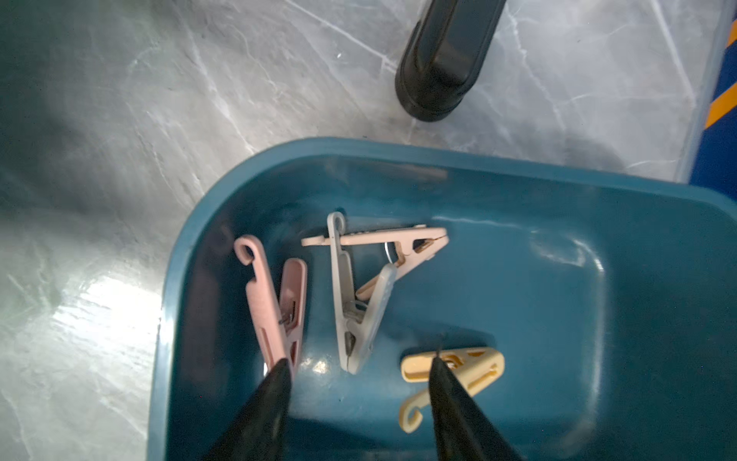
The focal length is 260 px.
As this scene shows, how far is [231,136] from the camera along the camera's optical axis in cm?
14.3

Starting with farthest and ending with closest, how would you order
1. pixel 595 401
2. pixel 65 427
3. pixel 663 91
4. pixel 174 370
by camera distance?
pixel 663 91
pixel 595 401
pixel 65 427
pixel 174 370

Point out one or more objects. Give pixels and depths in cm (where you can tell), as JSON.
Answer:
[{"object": "rounded teal plastic bin", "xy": [399, 153], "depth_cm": 8.8}, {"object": "slim pink plastic clothespin", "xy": [279, 311]}, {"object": "short yellow plastic clothespin", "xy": [470, 371], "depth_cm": 13.7}, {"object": "cream plastic clothespin", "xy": [399, 243], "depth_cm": 14.2}, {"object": "grey-white plastic clothespin", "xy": [374, 314], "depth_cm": 12.6}]

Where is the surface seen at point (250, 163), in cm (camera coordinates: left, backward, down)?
(3.5, -8.1, -1.8)

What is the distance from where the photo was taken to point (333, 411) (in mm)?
146

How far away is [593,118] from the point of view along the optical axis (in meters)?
0.178

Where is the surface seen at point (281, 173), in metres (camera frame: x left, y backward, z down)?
(0.028, -0.090, -0.017)

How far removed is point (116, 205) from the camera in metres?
0.134

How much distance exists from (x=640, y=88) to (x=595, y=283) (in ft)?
0.445

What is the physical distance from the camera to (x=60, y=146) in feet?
0.428

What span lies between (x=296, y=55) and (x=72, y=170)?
0.129 metres

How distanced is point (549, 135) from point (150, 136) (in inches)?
9.50

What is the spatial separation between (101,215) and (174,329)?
0.102 metres

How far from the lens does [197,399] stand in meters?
0.092

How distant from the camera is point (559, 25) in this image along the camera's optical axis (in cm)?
17.4

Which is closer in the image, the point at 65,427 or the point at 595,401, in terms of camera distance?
the point at 65,427

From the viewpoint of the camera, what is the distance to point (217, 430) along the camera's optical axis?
10.7 cm

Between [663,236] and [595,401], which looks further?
[595,401]
